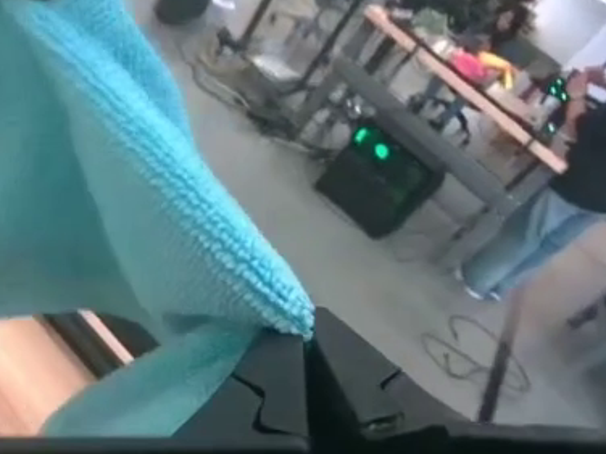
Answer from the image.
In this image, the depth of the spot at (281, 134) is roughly 10 ft.
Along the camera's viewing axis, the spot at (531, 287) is 12 ft out.
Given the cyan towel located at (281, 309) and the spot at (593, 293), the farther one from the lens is the spot at (593, 293).
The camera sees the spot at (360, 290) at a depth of 8 ft.
